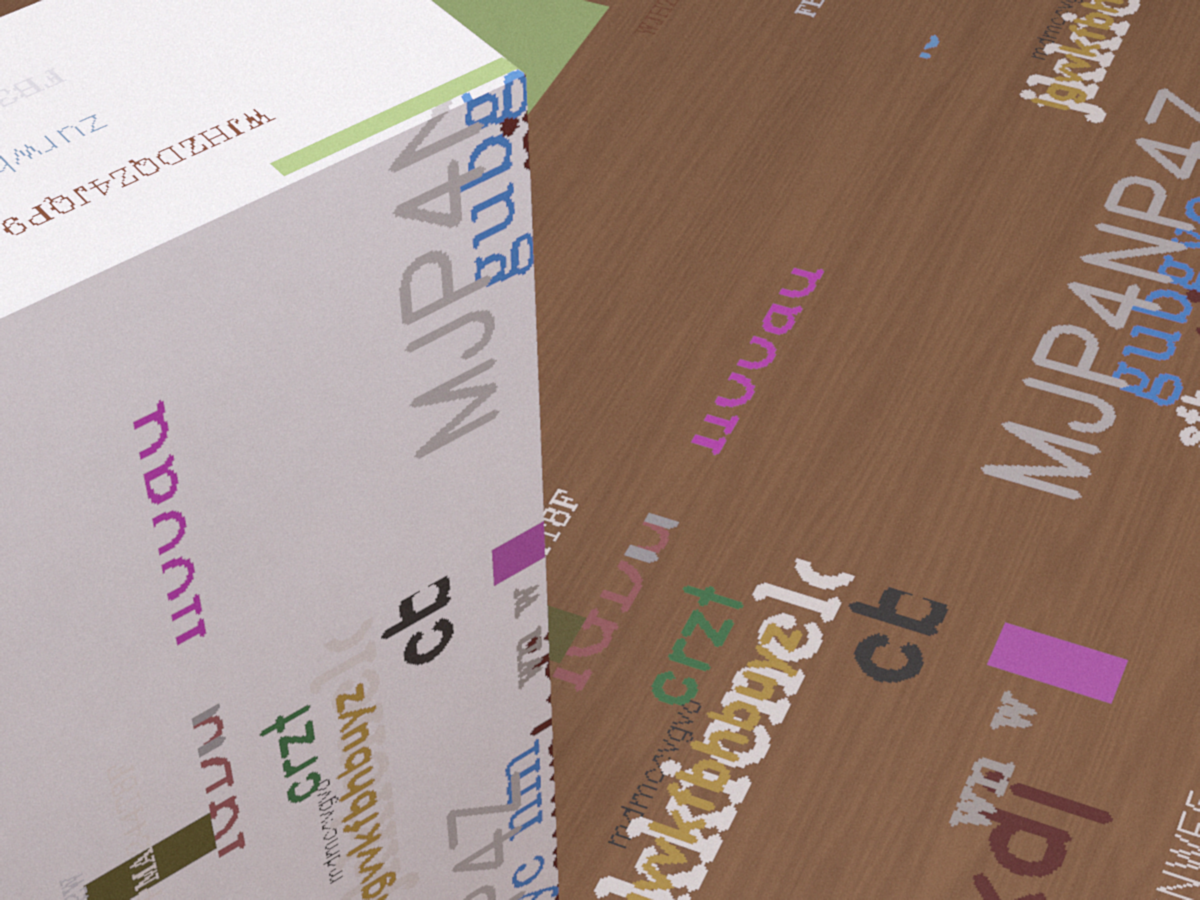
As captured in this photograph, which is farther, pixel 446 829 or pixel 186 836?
pixel 446 829

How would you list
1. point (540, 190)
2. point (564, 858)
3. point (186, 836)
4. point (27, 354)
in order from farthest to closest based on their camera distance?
point (540, 190) > point (564, 858) > point (186, 836) > point (27, 354)

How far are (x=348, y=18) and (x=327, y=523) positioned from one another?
7.2 centimetres

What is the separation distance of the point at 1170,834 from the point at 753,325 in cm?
20.5

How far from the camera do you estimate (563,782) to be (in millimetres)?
611

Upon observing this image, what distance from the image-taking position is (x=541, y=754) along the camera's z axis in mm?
434

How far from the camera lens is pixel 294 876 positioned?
1.335ft

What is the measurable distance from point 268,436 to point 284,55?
52mm

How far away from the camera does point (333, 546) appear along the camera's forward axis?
0.365 metres

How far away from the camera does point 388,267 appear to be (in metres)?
0.339

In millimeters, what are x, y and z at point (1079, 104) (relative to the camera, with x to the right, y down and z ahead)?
(154, -111, 803)

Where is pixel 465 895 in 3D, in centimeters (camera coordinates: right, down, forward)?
(-2.4, 7.9, 44.4)

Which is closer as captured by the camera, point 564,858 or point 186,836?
point 186,836

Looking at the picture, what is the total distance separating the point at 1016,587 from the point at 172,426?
366mm

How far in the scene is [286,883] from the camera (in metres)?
0.407

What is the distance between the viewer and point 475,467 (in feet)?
1.234

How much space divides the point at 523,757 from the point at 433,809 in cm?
1.9

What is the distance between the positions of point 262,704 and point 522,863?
0.297 feet

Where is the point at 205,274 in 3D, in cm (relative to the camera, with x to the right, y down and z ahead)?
(-5.0, -2.2, 31.8)

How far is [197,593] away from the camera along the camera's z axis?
1.155 ft

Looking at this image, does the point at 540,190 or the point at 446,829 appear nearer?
the point at 446,829

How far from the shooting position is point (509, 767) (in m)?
0.429

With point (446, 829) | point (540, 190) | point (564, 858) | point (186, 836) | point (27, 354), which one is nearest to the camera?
point (27, 354)
